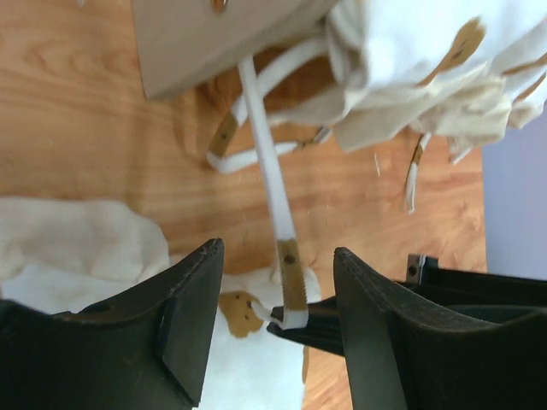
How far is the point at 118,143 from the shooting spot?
0.21 metres

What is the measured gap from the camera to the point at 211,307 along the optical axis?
125mm

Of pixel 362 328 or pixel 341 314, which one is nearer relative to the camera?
pixel 362 328

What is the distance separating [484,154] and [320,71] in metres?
0.55

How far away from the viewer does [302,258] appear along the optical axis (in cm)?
31.9

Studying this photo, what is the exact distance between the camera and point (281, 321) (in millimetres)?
152

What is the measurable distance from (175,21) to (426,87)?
14.1 cm

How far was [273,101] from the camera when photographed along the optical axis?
0.29m

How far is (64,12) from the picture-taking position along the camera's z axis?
18.8 cm

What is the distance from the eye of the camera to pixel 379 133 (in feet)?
0.78

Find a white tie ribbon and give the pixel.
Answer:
[267, 162]

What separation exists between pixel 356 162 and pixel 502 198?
506mm

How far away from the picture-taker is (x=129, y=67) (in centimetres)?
21.2

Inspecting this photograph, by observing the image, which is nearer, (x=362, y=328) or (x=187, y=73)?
(x=362, y=328)

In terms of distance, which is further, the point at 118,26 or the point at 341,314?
the point at 118,26

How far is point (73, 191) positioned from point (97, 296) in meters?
0.07

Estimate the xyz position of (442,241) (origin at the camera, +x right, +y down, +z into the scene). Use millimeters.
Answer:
(263, 54, 534)

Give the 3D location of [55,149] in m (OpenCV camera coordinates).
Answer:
(-0.126, -0.033, 0.185)
